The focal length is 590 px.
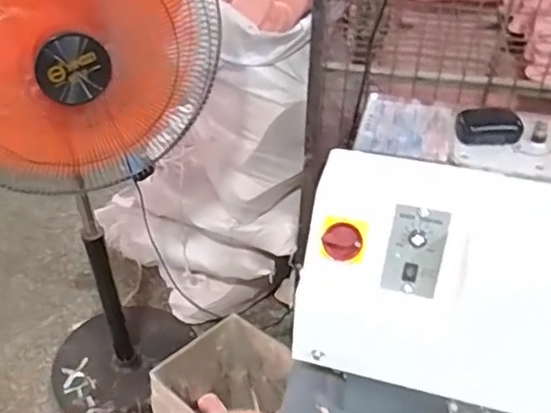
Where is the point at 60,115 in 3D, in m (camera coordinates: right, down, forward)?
(-0.347, -0.147, 0.943)

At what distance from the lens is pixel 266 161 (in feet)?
4.416

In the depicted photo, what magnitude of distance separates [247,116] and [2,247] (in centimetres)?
134.3

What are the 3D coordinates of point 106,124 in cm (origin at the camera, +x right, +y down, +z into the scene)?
(-28.8, -14.0, 100.1)

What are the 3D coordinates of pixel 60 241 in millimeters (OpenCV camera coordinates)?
(-742, 120, 1994)

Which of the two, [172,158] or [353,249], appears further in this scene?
[172,158]

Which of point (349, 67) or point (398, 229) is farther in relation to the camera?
point (349, 67)

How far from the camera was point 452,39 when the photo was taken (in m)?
1.299

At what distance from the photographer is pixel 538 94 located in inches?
42.07

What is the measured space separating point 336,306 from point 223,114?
740 mm

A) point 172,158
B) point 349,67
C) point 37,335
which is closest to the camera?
point 349,67

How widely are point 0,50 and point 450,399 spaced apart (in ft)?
2.453

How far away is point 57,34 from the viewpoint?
0.822 meters

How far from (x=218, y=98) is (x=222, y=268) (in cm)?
47.1

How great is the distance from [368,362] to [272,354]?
0.624m

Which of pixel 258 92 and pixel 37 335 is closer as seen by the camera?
pixel 258 92

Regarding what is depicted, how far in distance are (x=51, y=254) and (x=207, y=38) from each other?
1.270 meters

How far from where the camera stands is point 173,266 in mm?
1641

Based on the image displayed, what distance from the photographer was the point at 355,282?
709 millimetres

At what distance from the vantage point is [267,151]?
4.369ft

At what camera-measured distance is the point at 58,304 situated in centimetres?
182.9

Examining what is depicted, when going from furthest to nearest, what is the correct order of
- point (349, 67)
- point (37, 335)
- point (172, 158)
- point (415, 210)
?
point (37, 335)
point (172, 158)
point (349, 67)
point (415, 210)

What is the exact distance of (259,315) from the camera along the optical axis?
6.048ft
